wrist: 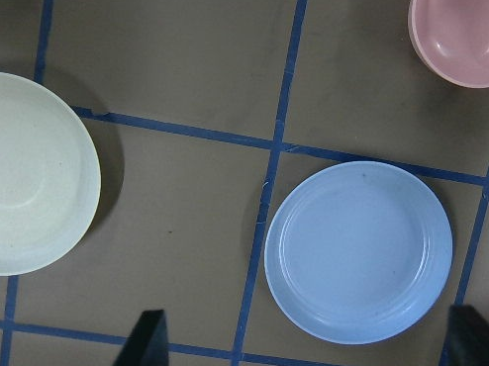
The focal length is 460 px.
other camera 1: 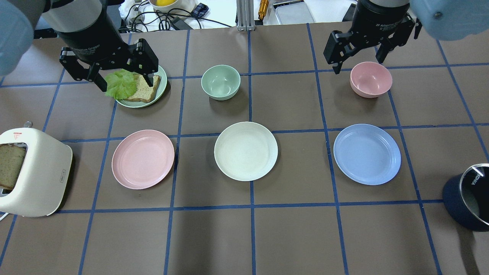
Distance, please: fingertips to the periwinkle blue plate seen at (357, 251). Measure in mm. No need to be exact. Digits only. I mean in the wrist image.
361
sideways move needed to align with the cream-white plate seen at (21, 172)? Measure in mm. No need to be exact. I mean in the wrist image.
265 to the left
